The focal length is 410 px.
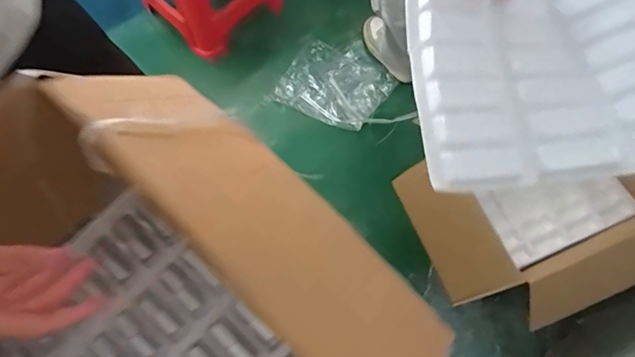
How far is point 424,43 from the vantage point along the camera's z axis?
1.632 feet

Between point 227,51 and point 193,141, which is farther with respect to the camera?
point 227,51

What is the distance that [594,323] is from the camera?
106.3 centimetres

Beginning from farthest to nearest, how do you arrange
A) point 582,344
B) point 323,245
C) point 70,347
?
point 582,344, point 70,347, point 323,245

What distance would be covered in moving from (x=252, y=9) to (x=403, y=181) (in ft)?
2.797

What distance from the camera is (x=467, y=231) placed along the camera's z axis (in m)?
0.931

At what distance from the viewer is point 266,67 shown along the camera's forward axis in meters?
1.409

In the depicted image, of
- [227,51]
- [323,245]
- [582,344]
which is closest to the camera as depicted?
[323,245]

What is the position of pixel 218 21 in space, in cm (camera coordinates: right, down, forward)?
(-32.5, -52.0, 135.4)

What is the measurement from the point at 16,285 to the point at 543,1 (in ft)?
2.225

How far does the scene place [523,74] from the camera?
50.8 centimetres

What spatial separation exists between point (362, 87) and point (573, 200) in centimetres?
68.7

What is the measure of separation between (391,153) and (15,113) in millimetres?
1015

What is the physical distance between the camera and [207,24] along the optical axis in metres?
1.329

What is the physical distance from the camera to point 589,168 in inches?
17.84

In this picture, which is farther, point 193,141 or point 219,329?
point 219,329

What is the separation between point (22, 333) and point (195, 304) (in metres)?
0.298

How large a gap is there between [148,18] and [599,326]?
1.687m

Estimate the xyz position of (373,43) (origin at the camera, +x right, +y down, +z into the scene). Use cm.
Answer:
(18.7, -45.1, 137.6)

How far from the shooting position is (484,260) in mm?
908

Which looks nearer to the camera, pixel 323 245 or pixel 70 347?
pixel 323 245

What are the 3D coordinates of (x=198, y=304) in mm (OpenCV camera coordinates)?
(-171, 182, 591)

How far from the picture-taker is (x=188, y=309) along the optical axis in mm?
589
